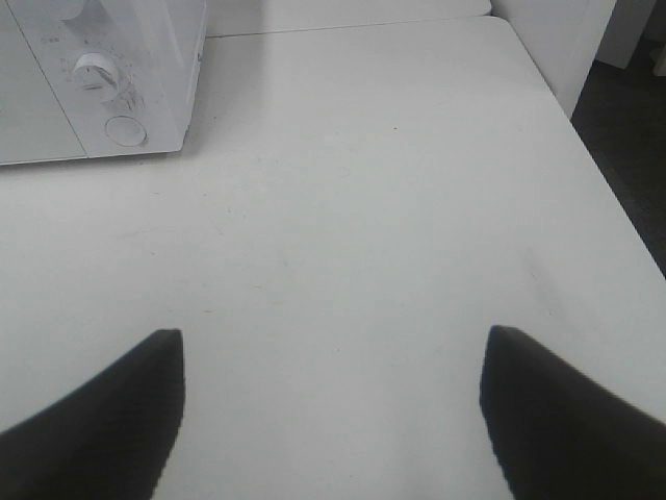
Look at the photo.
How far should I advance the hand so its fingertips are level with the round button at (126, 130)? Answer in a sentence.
In the pointing direction, the distance still to close between the jaws and the round button at (126, 130) is 0.397m.
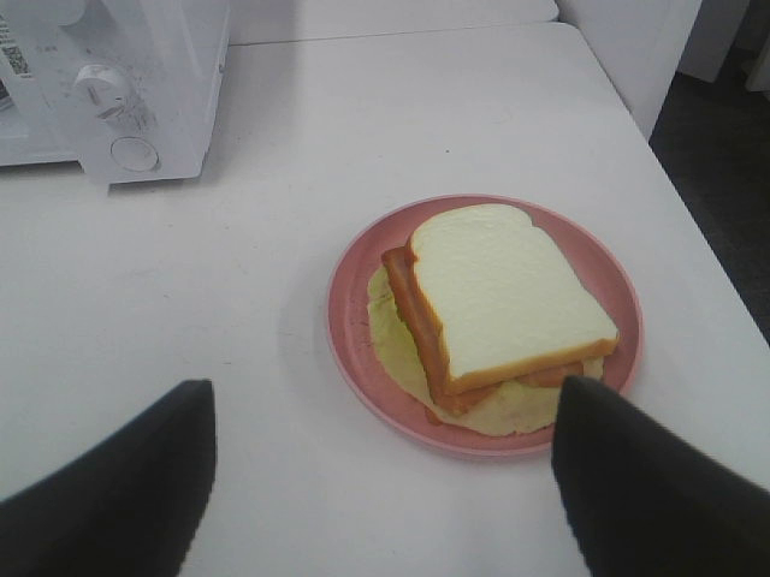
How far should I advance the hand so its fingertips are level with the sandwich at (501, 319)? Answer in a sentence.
In the pointing direction, the distance still to close between the jaws and the sandwich at (501, 319) is 0.229m.
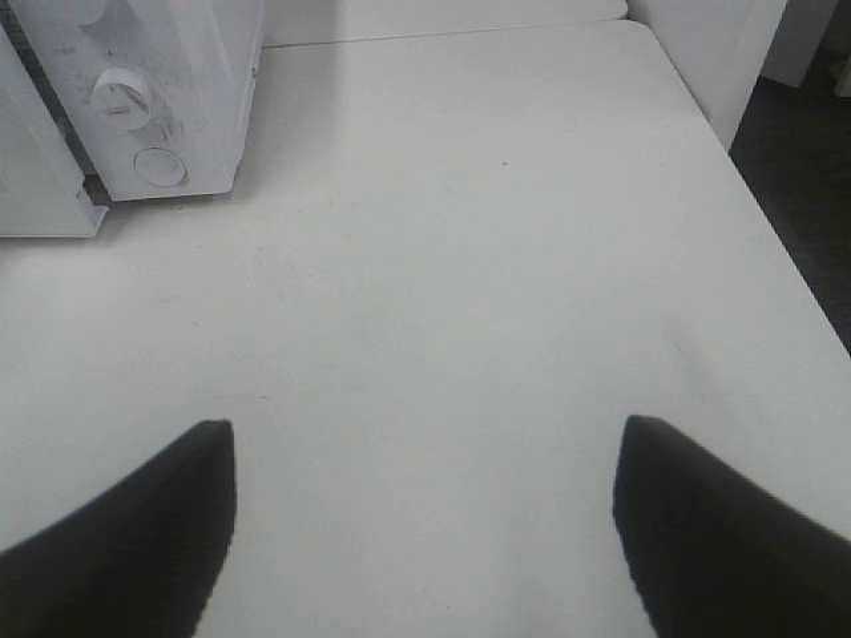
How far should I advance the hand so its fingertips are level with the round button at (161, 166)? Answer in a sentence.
In the pointing direction, the distance still to close between the jaws and the round button at (161, 166) is 0.397m.
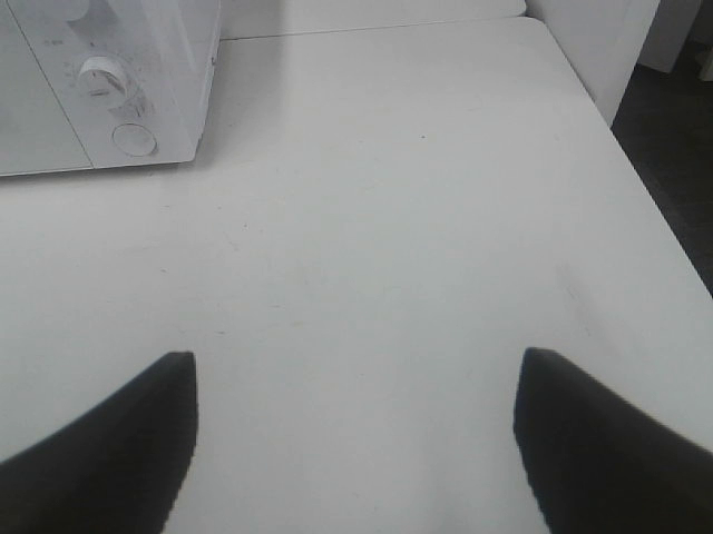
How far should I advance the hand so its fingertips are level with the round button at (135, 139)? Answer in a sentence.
In the pointing direction, the distance still to close between the jaws and the round button at (135, 139) is 0.397m.
